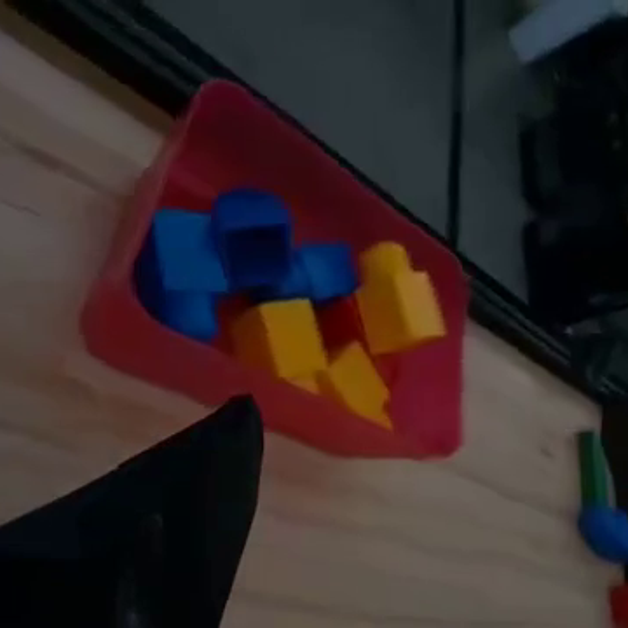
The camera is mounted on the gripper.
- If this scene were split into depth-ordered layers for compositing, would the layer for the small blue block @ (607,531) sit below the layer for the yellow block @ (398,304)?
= yes
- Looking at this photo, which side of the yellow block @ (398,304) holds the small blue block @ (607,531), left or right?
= right
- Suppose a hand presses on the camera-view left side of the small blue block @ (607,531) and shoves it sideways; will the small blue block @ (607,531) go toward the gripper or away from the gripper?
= away from the gripper
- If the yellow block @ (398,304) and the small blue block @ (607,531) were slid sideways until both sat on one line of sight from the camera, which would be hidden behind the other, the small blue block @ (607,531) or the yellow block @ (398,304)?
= the small blue block
